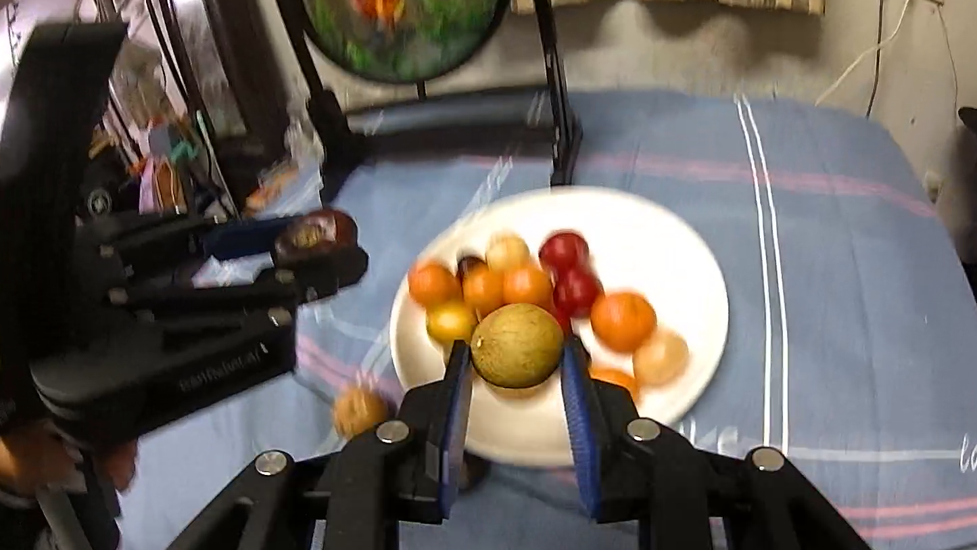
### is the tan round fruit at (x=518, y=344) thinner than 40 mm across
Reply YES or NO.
YES.

